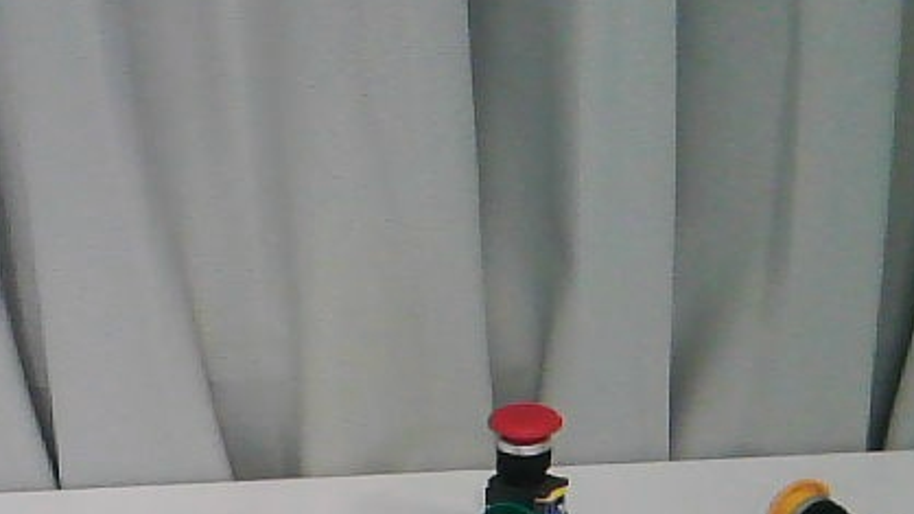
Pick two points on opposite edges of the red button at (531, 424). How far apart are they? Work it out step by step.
True span ≈ 3.8 cm
Edge pixels: (488, 424), (563, 424)
Apparent span = 563 - 488 = 75 px
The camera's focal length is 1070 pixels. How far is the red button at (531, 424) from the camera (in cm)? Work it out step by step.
Depth = focal length × true span / apparent span = 1070 × 3.8 / 75 = 54.2 cm
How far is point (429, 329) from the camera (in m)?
0.650
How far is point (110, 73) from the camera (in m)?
0.597
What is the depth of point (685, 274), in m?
0.649
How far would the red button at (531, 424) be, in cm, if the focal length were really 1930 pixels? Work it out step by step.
Depth = focal length × true span / apparent span = 1930 × 3.8 / 75 = 97.8 cm
